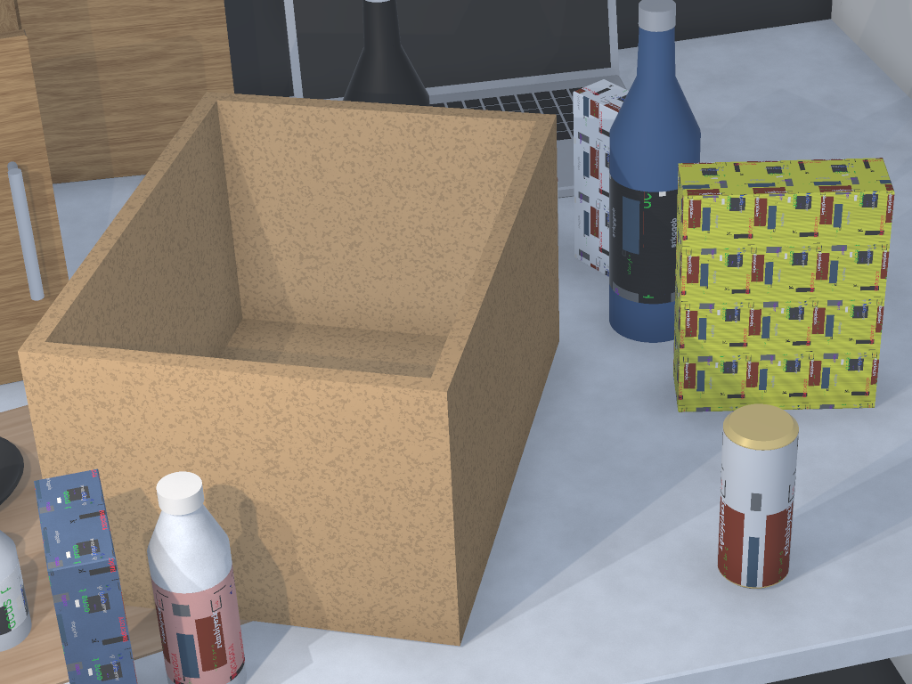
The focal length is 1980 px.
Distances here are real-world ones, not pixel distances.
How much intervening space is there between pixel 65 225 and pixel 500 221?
62.9 cm

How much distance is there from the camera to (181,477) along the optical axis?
4.287 ft

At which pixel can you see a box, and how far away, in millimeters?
[780,283], 1568 millimeters

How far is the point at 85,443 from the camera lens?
4.532 feet

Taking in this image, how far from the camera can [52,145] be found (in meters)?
1.986

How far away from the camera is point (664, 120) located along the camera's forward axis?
162.1 centimetres

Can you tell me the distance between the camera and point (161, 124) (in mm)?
1990

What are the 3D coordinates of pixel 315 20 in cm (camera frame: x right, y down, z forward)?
(-14.7, -33.7, 207.6)

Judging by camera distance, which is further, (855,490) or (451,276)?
(451,276)

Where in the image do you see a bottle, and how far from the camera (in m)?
[194, 588], 1.313 m

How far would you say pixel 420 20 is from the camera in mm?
2093

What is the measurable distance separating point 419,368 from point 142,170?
0.470m

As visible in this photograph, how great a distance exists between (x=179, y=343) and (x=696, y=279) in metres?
0.424

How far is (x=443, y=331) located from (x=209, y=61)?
420 mm

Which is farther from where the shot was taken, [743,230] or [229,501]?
[743,230]

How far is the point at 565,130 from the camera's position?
6.698 feet

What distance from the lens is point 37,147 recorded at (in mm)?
1604

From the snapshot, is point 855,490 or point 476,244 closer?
point 855,490

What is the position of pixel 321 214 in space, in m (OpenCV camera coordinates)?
(-0.115, -0.110, 1.698)
